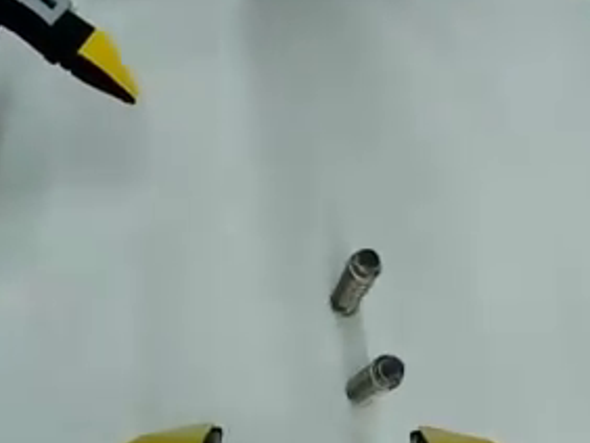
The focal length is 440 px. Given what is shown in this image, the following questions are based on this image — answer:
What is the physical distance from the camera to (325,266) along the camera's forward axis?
259 millimetres

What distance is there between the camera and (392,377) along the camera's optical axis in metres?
0.17

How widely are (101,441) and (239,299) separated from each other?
111 millimetres

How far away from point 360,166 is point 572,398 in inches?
8.38

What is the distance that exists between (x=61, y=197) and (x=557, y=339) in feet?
1.12

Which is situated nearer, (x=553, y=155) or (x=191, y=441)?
(x=191, y=441)

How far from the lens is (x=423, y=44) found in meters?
0.39

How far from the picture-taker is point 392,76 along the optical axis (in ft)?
1.17

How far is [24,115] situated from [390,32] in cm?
33.2

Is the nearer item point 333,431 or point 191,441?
point 191,441

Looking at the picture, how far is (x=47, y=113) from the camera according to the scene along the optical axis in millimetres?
301

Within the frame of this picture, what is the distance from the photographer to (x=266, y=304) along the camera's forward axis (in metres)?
0.24

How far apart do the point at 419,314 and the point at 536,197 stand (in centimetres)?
14.7

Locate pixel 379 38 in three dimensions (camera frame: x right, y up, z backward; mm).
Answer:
(78, 171, -383)

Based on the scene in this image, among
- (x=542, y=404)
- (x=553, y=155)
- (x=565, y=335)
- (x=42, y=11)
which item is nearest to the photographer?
(x=42, y=11)

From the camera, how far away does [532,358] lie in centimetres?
23.9

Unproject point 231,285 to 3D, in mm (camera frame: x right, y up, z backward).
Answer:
(-36, -36, -247)

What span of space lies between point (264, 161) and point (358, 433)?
0.589 feet

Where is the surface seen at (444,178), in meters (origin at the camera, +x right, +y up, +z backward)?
(0.106, 0.031, -0.303)

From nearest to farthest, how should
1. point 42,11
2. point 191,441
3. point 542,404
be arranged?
point 191,441 → point 42,11 → point 542,404

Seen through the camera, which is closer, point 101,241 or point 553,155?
point 101,241

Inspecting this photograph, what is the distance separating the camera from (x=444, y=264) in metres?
0.27

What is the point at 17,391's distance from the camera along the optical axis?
199mm
